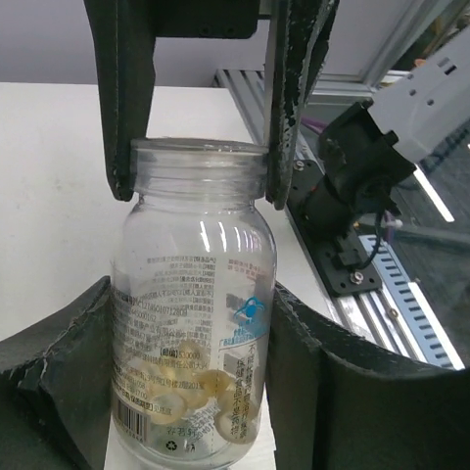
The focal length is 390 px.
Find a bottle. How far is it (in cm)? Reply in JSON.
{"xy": [194, 261], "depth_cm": 9.7}
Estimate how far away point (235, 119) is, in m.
0.551
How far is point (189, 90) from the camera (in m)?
0.568
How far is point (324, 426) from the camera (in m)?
0.073
